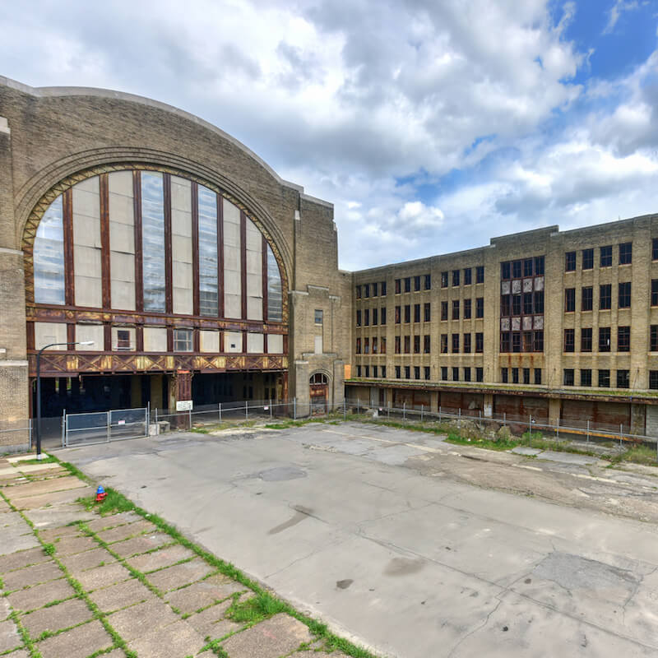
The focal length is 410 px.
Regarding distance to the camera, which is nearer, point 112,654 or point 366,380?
point 112,654

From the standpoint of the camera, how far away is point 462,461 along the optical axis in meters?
22.8

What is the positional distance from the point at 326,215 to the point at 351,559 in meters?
34.5

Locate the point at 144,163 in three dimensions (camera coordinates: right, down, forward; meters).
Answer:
(-13.35, -11.98, 29.83)

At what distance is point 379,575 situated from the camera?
10320 millimetres

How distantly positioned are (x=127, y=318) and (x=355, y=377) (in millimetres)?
26284

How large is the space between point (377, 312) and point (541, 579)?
119ft

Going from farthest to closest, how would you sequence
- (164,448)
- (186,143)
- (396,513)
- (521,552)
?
(186,143) → (164,448) → (396,513) → (521,552)

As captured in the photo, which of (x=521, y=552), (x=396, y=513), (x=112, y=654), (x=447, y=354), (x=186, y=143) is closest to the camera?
(x=112, y=654)

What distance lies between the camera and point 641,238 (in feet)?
93.9

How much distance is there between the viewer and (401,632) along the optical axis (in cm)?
810

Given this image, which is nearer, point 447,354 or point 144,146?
point 144,146

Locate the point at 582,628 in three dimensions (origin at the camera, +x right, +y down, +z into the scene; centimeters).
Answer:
(509, 602, 828)

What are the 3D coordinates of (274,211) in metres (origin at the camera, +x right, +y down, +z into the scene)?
(-4.90, -10.50, 36.97)

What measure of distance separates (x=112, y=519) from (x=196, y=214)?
2441 centimetres

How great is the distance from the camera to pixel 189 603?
8.98 m

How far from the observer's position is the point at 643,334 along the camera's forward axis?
94.0ft

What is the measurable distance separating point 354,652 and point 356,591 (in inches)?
81.3

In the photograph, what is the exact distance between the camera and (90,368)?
90.5ft

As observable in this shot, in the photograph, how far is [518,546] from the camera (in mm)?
12016

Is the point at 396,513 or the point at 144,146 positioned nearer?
the point at 396,513

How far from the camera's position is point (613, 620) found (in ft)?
28.0

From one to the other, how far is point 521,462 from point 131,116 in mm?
33529
